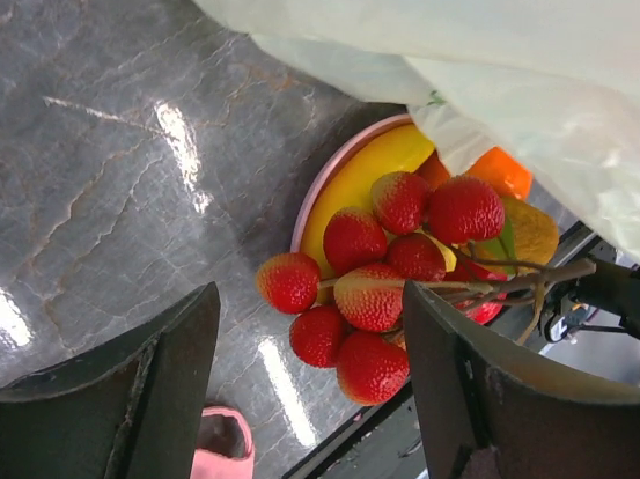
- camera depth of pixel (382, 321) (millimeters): 237
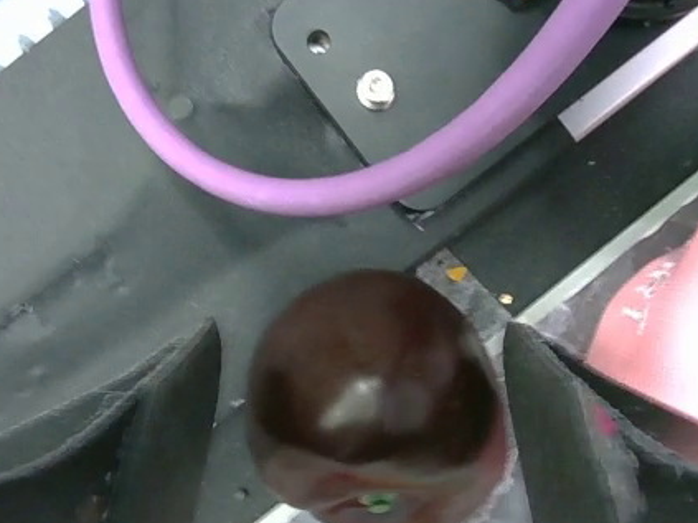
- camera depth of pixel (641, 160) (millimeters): 194
